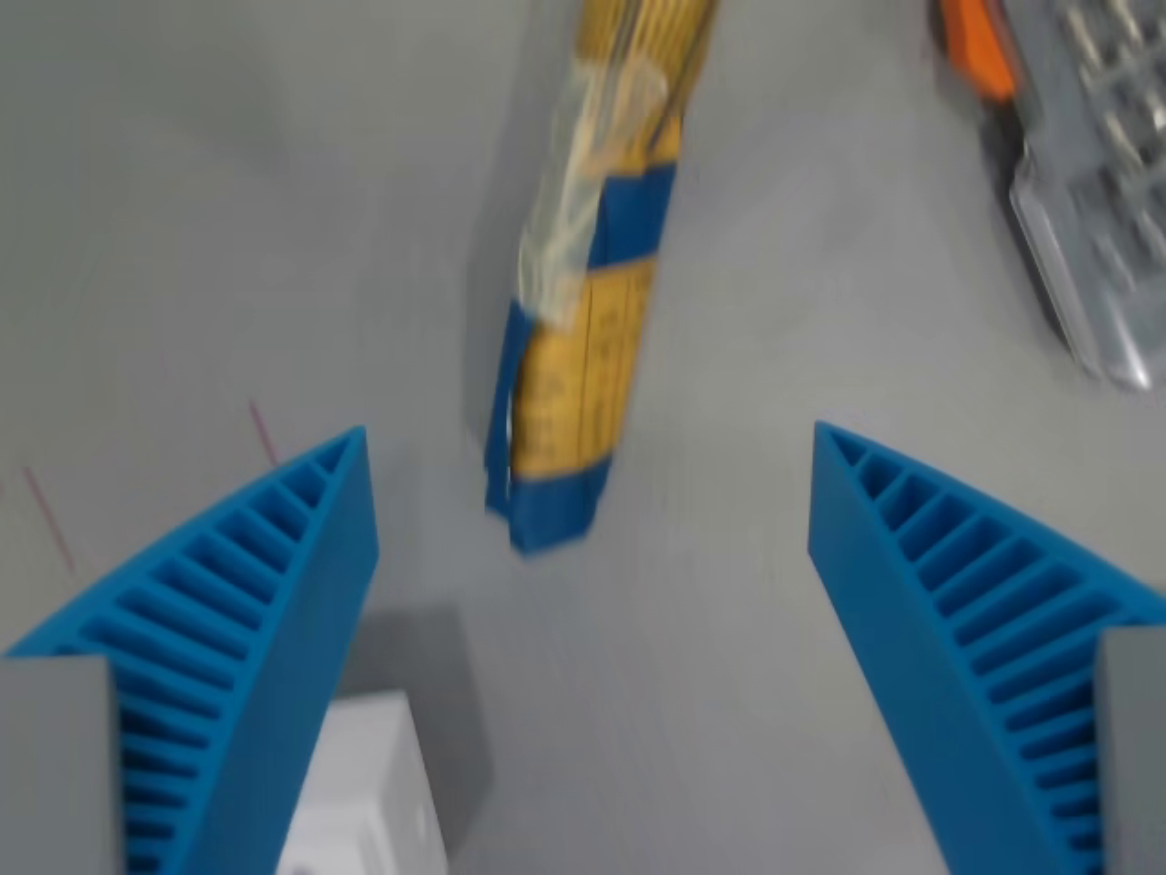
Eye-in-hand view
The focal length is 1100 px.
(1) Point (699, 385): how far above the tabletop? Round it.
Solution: Its height is 0 centimetres.
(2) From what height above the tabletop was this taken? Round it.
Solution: It's 28 centimetres up.
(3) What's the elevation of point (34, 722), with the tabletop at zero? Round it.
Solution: Its height is 21 centimetres.
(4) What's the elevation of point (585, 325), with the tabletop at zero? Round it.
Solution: It's 3 centimetres up.
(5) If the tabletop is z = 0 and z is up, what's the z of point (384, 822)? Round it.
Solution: It's 4 centimetres up.
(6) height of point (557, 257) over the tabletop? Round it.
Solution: Its height is 4 centimetres.
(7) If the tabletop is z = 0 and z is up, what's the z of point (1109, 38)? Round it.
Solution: It's 2 centimetres up.
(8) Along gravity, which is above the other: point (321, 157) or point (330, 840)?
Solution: It's point (330, 840).
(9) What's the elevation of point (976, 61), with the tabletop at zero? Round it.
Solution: It's 2 centimetres up.
